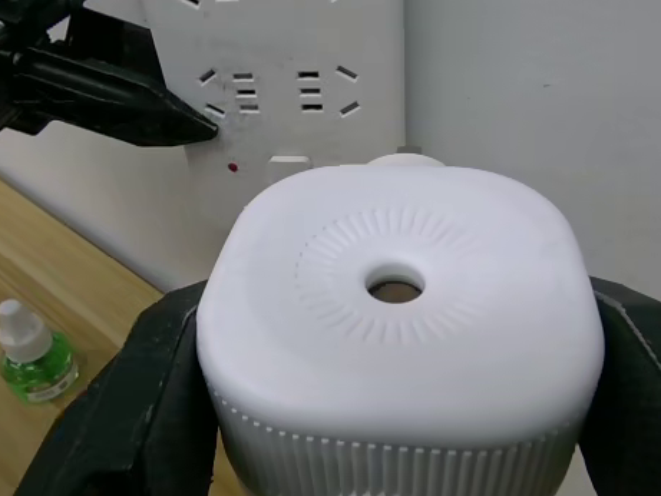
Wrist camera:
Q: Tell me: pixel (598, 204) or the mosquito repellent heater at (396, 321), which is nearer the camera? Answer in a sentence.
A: From the camera's viewpoint, the closer of pixel (598, 204) and the mosquito repellent heater at (396, 321) is the mosquito repellent heater at (396, 321).
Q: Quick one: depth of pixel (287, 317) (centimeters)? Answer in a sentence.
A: Pixel (287, 317) appears at a camera distance of 7.4cm.
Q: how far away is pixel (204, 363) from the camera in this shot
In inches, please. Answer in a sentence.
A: Pixel (204, 363) appears at a camera distance of 2.9in.
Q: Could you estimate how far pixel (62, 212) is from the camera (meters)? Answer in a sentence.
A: Pixel (62, 212) sits 0.508m from the camera.
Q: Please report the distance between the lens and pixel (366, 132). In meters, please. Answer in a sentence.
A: Pixel (366, 132) appears at a camera distance of 0.211m.
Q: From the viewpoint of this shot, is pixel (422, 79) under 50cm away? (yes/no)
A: yes
